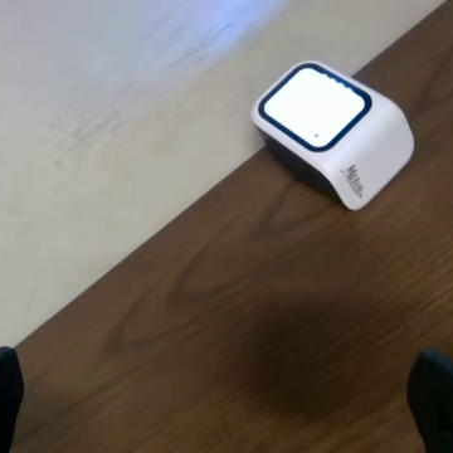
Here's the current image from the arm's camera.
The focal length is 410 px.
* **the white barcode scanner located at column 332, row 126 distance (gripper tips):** 29.8 cm
